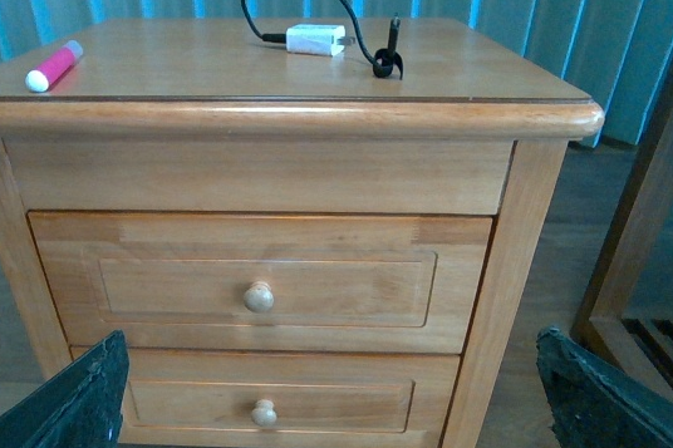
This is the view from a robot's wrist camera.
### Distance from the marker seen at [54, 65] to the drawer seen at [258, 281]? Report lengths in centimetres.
It comes to 23.4 cm.

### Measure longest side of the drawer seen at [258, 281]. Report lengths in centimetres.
Somewhere around 36.7 cm.

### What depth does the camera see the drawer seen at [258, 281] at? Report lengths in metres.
0.423 m or so.

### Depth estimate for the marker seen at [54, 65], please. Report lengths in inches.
15.1 in or so.

